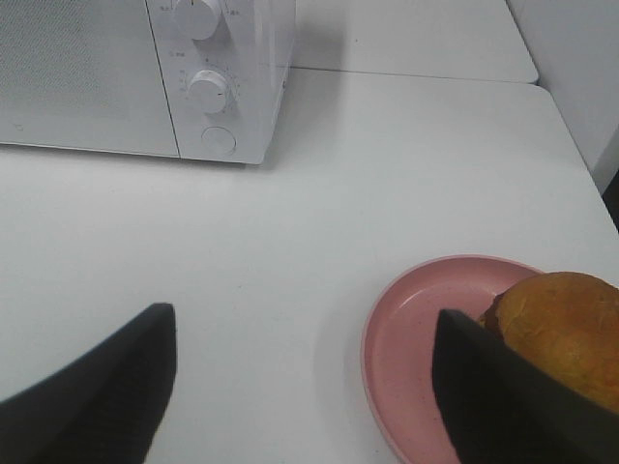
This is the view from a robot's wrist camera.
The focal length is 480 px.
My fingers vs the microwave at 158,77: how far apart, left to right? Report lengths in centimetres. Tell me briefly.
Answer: 14.1 cm left, roughly.
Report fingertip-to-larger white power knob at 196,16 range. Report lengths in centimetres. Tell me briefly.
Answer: 36.3 cm from the fingertips.
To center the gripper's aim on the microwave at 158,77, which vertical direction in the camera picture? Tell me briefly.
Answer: Up in the wrist-cam view.
